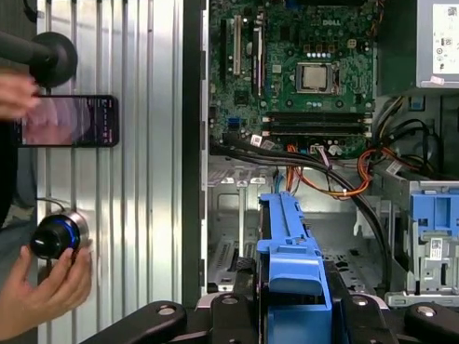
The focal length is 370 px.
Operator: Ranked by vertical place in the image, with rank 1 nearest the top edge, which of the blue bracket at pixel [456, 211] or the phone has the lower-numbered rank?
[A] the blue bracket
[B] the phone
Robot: B
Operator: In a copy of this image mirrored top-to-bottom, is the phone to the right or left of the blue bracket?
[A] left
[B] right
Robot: A
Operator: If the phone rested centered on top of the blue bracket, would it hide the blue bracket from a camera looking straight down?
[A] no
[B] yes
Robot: B
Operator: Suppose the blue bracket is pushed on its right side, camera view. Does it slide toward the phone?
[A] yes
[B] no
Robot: A
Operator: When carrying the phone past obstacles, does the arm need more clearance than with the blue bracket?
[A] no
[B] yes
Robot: B
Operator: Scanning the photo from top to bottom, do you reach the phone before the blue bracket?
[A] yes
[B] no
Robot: A
